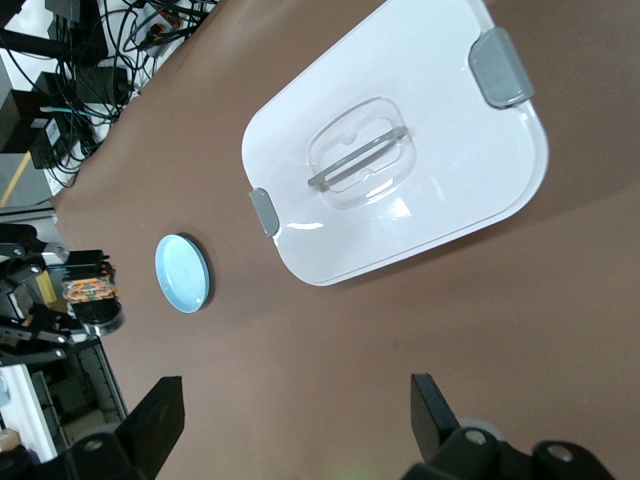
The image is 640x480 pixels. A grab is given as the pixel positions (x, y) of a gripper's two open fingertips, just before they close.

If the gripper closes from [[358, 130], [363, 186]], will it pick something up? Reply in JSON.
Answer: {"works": true}

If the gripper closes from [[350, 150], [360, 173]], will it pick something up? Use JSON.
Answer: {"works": true}

